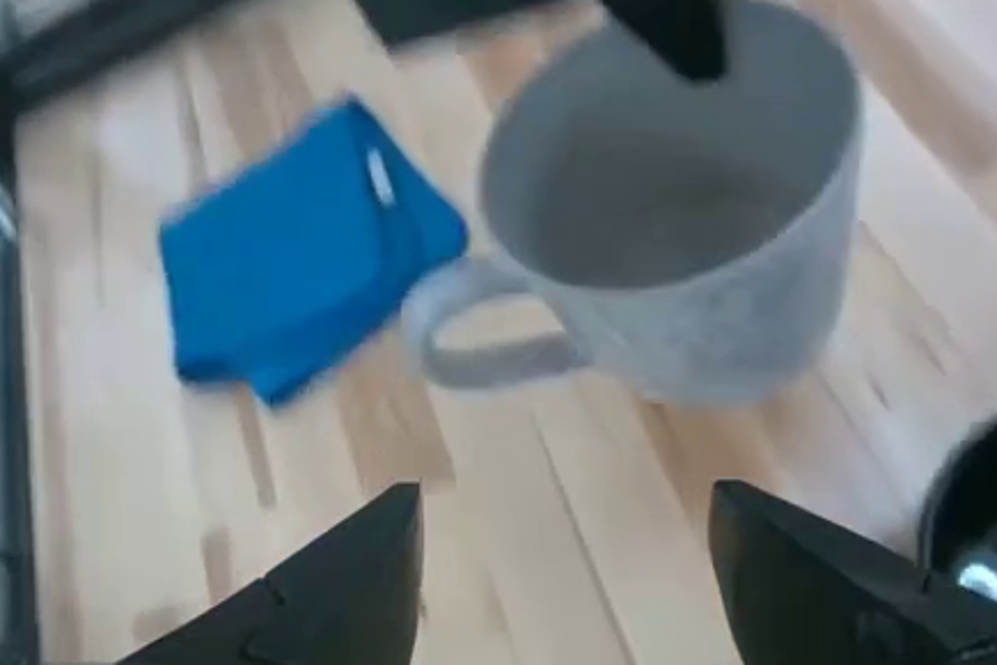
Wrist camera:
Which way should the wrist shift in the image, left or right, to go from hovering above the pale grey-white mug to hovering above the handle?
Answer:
left
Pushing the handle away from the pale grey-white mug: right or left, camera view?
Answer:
left
